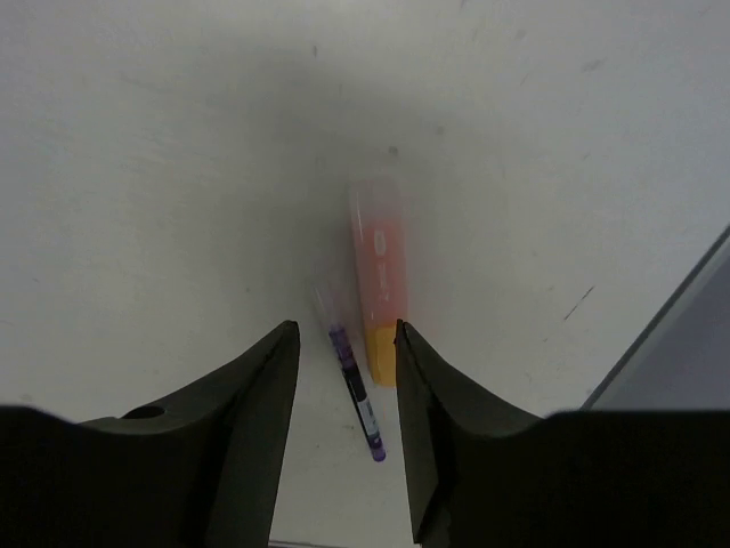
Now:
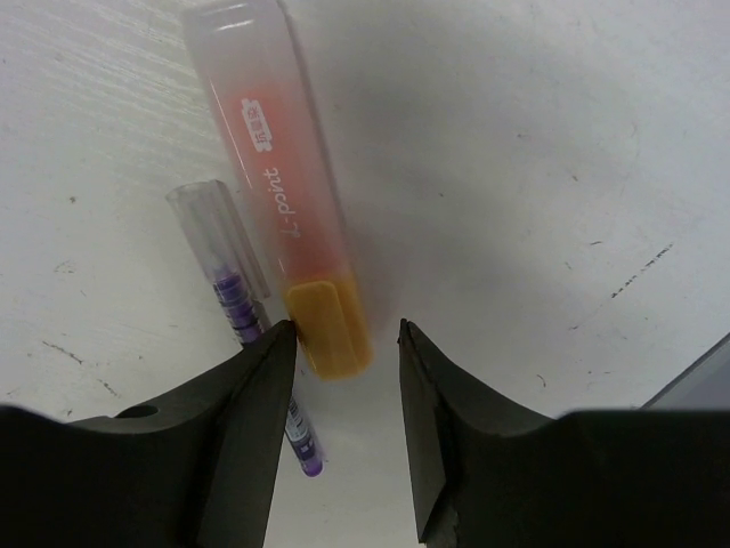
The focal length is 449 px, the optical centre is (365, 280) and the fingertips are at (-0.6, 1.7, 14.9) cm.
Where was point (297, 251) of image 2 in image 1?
[384, 309]
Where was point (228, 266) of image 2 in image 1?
[339, 322]
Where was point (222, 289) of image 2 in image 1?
[334, 335]
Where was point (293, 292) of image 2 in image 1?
[378, 333]
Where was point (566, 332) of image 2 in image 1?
[540, 344]
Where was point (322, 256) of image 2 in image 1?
[396, 310]
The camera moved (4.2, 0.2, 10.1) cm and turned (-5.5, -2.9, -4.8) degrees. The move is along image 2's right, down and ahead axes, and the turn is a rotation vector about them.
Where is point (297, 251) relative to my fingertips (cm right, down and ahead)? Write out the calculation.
Match in image 1: (384, 309)
Lens distortion: small
Corrected for the turn = (384, 309) rotated by (5.5, 2.9, 4.8) degrees = (406, 268)
Parallax in x = 406 - 297 = 109 px
Pixels from centre = 406 - 365 = 41 px
Depth = (focal length × move right - pixels from centre × move ahead) / parallax = (449 × 4.2 - 41 × 10.1) / 109 = (1885.8 - 414.1) / 109 = 1471.7 / 109 = 13.5 cm
Right of the camera = (x - centre x) × depth / focal length = (297 - 365) × 13.5 / 449 = -2.0 cm
Down from the camera = (y - centre y) × depth / focal length = (251 - 280) × 13.5 / 449 = -0.9 cm
From the fingertips = (right, down, depth) - fingertips = (-2.0, -0.9, 13.5) - (-0.6, 1.7, 14.9) = (-1.4, -2.6, -1.4) cm
Between the fingers? no
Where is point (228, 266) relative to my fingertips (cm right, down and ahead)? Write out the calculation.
Match in image 1: (339, 322)
Lens distortion: small
Corrected for the turn = (339, 322) rotated by (5.5, 2.9, 4.8) degrees = (360, 277)
Parallax in x = 360 - 228 = 132 px
Pixels from centre = 360 - 365 = -5 px
Depth = (focal length × move right - pixels from centre × move ahead) / parallax = (449 × 4.2 - (-5) × 10.1) / 132 = (1885.8 - (-50.5)) / 132 = 1936.3 / 132 = 14.7 cm
Right of the camera = (x - centre x) × depth / focal length = (228 - 365) × 14.7 / 449 = -4.5 cm
Down from the camera = (y - centre y) × depth / focal length = (266 - 280) × 14.7 / 449 = -0.5 cm
From the fingertips = (right, down, depth) - fingertips = (-4.5, -0.5, 14.7) - (-0.6, 1.7, 14.9) = (-3.9, -2.2, -0.2) cm
Between the fingers? maybe
